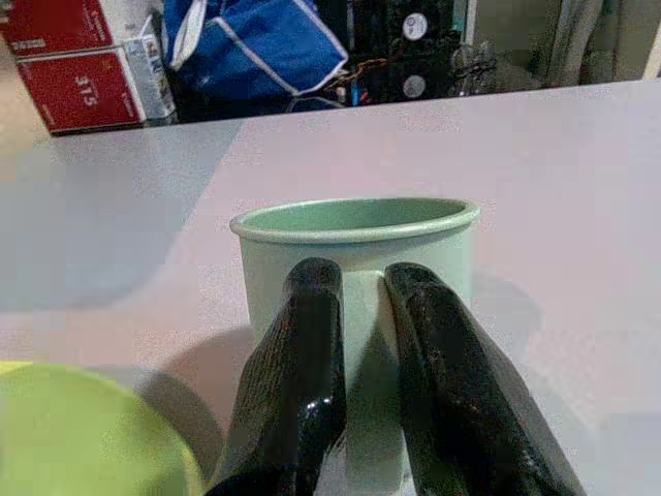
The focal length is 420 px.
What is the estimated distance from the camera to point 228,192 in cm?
37.1

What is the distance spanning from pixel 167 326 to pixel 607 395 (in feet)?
0.679

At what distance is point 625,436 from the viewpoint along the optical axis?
5.84 inches

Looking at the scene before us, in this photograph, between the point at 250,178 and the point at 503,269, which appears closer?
the point at 503,269

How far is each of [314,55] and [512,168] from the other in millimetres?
423

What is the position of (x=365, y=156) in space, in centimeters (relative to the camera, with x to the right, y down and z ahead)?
(3.4, -8.4, 40.8)

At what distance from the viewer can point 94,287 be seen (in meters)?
0.267

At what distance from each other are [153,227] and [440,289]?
29.9cm

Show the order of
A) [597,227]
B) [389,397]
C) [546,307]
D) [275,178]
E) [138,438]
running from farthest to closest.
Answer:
[275,178] > [597,227] > [546,307] > [138,438] > [389,397]

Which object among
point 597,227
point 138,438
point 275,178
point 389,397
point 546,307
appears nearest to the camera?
point 389,397

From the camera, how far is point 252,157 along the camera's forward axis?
17.41 inches

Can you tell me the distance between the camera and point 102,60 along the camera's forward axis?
592 mm

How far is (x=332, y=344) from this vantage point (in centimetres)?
6.6

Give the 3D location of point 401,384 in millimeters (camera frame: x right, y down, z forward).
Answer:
(14, 27, 80)

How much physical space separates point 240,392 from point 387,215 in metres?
0.133

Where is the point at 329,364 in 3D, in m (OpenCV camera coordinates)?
(0.000, 0.018, 0.063)

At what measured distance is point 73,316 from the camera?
9.65 inches

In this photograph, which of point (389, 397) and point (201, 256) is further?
point (201, 256)

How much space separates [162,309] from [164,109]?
50.3 cm

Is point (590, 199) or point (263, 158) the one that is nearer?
point (590, 199)

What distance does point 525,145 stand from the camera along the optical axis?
0.389 m

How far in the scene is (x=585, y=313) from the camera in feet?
0.656

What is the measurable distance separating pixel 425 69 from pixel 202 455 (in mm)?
849
